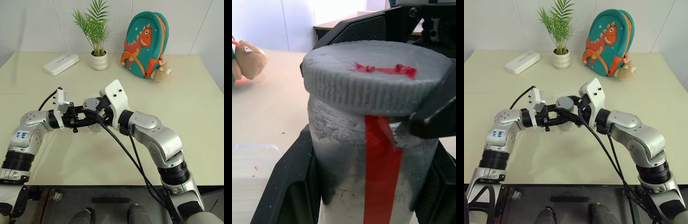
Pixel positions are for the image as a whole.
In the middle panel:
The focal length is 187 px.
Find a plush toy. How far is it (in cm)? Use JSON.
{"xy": [248, 59], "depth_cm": 40.6}
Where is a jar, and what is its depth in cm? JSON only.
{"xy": [370, 189], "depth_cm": 6.0}
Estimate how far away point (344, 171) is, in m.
0.059
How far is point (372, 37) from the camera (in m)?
0.100
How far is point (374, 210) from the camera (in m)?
0.064
